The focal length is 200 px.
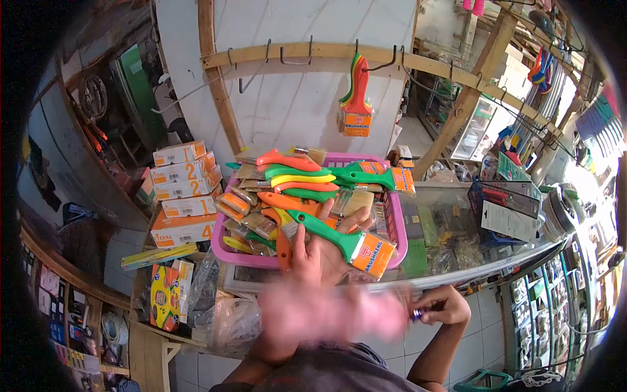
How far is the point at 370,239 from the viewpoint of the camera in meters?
0.326

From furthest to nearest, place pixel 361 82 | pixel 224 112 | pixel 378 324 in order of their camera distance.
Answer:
pixel 224 112 → pixel 361 82 → pixel 378 324

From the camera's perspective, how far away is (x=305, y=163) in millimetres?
393

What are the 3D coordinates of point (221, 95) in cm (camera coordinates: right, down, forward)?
(-28.9, -29.2, 45.2)

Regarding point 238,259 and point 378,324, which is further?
point 238,259

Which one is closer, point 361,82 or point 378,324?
point 378,324

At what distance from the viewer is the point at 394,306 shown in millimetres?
260

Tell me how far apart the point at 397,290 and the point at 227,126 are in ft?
2.041

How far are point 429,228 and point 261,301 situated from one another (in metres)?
0.726

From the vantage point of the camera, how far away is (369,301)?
0.253 metres

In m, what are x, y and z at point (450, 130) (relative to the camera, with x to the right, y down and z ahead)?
(0.423, -0.234, 0.549)

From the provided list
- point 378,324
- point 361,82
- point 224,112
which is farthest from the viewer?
point 224,112

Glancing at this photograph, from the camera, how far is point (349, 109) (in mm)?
400

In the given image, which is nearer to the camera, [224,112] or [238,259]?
[238,259]

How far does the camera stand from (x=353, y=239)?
324 millimetres

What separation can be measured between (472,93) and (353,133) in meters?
0.415

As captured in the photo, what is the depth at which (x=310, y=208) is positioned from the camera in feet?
1.310

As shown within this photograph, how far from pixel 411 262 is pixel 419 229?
0.455 ft

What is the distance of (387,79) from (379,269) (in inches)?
18.27

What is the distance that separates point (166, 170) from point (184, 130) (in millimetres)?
200

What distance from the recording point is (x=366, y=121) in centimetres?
42.4

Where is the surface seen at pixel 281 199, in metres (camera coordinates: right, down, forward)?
(-0.085, -0.001, 0.397)

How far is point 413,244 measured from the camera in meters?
0.689
